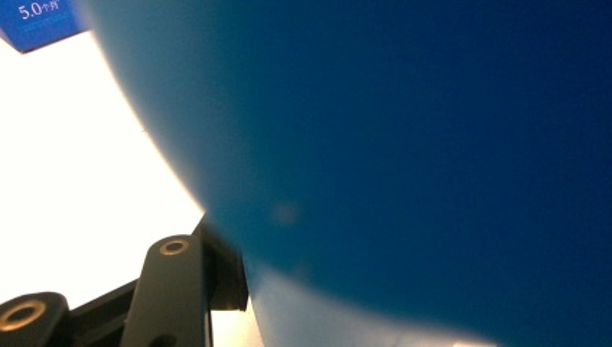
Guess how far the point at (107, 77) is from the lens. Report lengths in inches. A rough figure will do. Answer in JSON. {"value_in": 11}
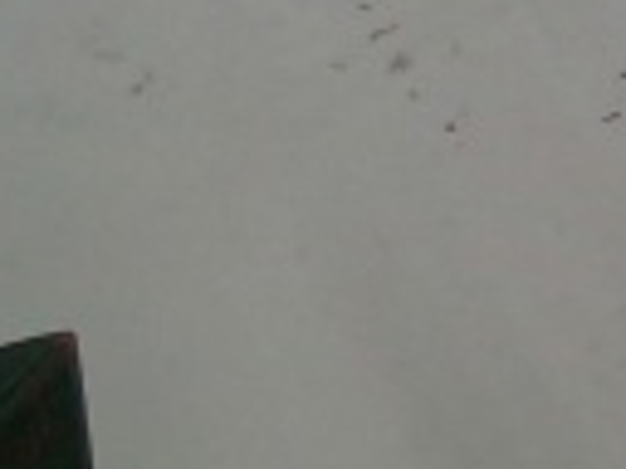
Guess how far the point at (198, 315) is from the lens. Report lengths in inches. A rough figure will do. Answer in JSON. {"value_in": 11}
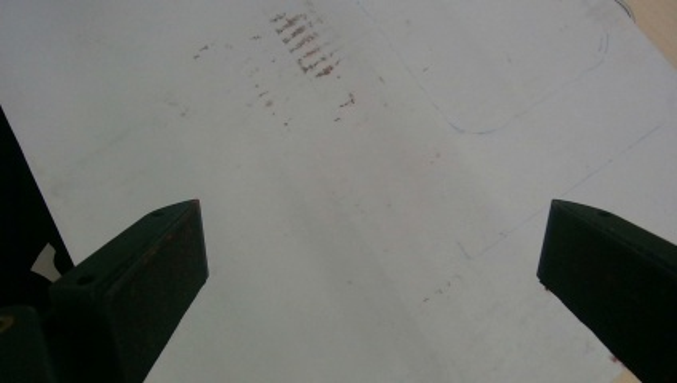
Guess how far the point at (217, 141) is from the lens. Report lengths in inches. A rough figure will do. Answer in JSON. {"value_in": 11}
